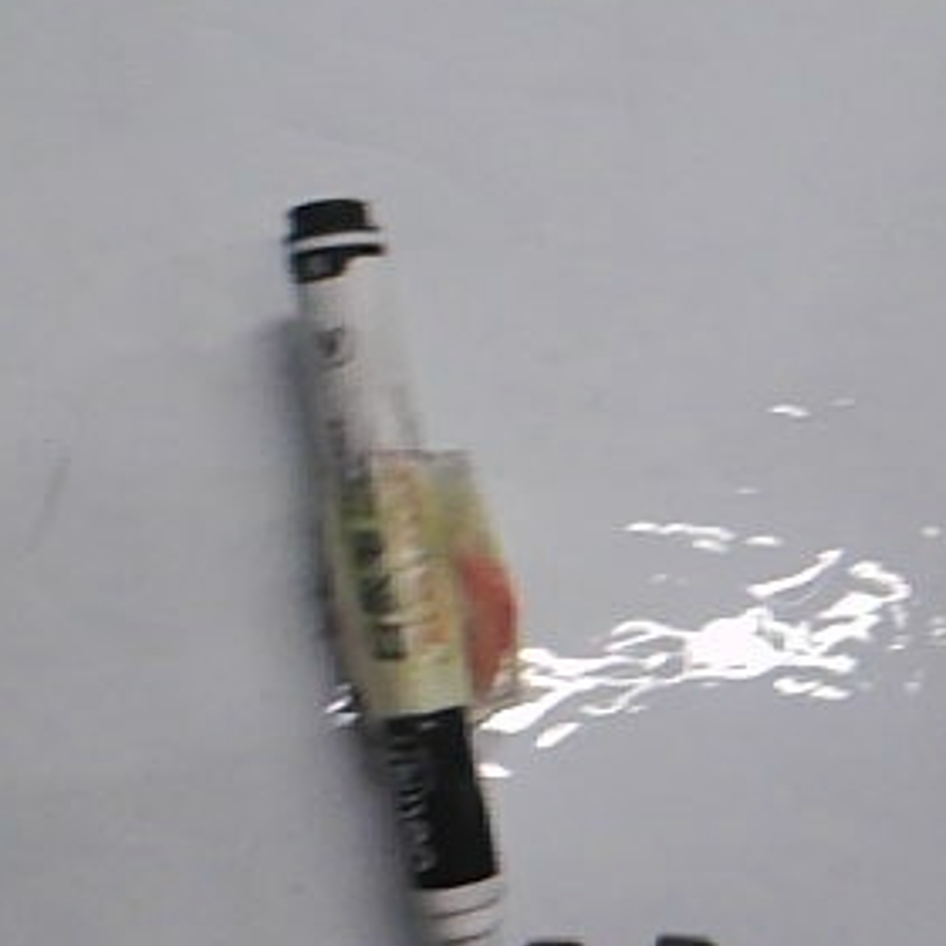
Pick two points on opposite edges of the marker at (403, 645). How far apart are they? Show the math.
Real span ~ 11.2 cm
Opposite edges: (344, 201), (443, 941)
Span in pixels = sqrt((443 - 344)**2 + (941 - 201)**2) = 747 px
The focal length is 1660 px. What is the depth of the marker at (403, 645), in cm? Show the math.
Distance from the camera = focal length * real span / span in pixels = 1660 * 11.2 / 747 = 24.9 cm
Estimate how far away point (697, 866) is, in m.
0.287
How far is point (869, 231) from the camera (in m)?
0.294
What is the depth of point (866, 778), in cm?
29.4
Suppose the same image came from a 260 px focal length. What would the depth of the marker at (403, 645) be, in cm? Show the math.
Distance from the camera = focal length * real span / span in pixels = 260 * 11.2 / 747 = 3.9 cm
